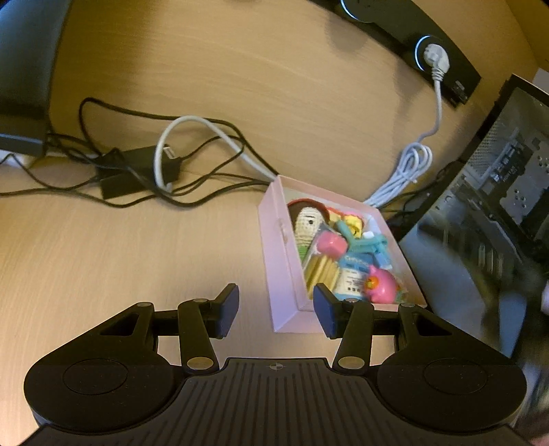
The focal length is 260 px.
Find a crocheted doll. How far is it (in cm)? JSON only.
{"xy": [306, 225], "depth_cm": 30.3}
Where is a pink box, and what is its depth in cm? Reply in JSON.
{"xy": [276, 247], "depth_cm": 28.6}
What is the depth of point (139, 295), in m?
0.211
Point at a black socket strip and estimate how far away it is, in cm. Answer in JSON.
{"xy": [400, 30], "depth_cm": 23.8}
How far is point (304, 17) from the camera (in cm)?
24.1
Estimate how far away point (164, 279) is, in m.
0.237
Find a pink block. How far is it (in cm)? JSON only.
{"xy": [331, 244], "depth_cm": 27.8}
